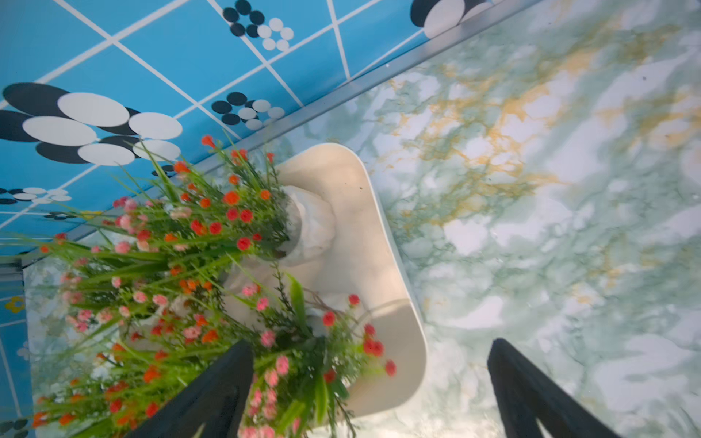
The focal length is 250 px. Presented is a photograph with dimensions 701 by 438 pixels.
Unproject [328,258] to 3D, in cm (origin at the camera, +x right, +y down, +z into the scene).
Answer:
(-4.6, 5.4, 32.7)

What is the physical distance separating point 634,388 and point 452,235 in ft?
0.719

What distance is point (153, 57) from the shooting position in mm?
260

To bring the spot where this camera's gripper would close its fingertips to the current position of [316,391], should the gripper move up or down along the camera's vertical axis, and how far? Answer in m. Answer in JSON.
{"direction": "down", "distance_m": 0.069}

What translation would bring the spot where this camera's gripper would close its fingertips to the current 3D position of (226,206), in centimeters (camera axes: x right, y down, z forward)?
(-11.1, -5.7, 10.3)

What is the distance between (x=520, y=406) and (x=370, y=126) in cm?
31.2

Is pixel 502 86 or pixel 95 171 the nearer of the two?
pixel 502 86

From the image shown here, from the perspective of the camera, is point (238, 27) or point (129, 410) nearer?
point (129, 410)

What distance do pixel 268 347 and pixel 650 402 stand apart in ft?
1.197

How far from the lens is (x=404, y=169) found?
12.54 inches

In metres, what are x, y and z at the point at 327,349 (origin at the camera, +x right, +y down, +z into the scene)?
(-0.028, 0.102, 0.197)

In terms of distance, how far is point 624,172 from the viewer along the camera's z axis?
26.4cm

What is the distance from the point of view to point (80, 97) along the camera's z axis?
274 millimetres

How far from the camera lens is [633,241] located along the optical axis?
0.256 meters

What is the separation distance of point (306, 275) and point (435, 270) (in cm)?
16.8

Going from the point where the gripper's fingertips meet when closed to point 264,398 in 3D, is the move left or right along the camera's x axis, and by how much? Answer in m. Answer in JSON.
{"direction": "left", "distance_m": 0.068}

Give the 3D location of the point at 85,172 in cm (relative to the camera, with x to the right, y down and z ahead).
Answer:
(-42.3, -6.0, 37.2)

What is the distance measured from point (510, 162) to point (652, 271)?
0.560 ft

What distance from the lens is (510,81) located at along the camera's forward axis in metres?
0.300

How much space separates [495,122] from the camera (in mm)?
300

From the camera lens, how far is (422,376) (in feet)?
0.707

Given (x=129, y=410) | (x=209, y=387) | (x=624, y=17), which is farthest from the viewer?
(x=624, y=17)

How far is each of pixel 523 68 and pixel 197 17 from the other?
14.31 inches

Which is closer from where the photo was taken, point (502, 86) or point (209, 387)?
point (209, 387)

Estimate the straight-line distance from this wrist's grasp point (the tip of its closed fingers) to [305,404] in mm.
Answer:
114

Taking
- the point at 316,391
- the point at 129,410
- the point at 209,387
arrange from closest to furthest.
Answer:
the point at 209,387 < the point at 316,391 < the point at 129,410

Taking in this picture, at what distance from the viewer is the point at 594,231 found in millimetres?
265
